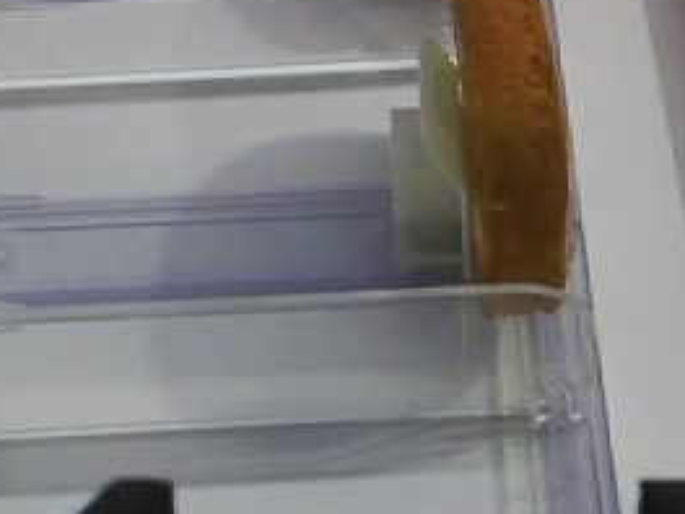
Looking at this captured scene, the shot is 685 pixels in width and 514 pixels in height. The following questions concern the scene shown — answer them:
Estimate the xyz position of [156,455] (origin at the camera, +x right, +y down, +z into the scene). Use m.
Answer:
(-0.045, 0.049, 0.313)

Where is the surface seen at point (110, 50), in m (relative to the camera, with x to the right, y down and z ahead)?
(-0.071, -0.063, 0.393)

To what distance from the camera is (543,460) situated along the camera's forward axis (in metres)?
0.303

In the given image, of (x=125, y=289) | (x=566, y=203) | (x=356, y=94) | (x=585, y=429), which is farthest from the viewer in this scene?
(x=356, y=94)

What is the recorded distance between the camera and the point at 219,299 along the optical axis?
334 millimetres

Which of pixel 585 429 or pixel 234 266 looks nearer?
pixel 585 429

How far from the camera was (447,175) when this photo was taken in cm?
28.4

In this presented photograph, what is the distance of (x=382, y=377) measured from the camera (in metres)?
0.319

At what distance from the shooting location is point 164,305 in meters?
0.335

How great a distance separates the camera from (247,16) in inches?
15.61

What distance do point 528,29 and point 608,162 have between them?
0.106m

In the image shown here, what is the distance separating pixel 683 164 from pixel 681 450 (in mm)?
89

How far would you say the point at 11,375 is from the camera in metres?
0.329

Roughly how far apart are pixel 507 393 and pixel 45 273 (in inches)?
5.06

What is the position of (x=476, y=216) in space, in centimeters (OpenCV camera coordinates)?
(2.8, -0.9, 26.9)

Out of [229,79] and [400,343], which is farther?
[229,79]

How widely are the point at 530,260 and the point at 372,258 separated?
7.6cm

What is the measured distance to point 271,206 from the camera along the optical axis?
1.159 feet

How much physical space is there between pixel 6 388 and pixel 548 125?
0.158 metres

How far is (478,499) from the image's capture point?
0.299 meters

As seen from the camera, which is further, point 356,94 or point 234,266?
point 356,94

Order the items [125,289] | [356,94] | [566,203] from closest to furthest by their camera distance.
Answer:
1. [566,203]
2. [125,289]
3. [356,94]

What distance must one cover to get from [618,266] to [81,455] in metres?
0.146
